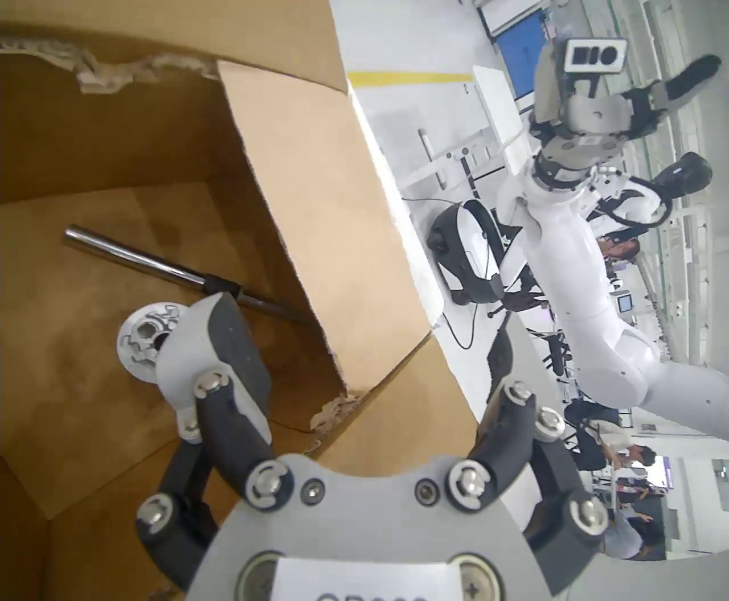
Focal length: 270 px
depth to the metal rod near 131,256 (cm): 21.9
point 331,487 to the white disc near 140,336 straight line (cm): 21.7
point 331,487 observed depth (cm): 6.1
point 410,120 z distance from camera (cm): 200.1
camera range to the white disc near 140,336 (cm): 19.9
point 531,317 or point 393,103 in front: point 393,103
sensor-to-point 101,78 distance (cm): 12.1
point 117,283 z-depth (cm): 21.7
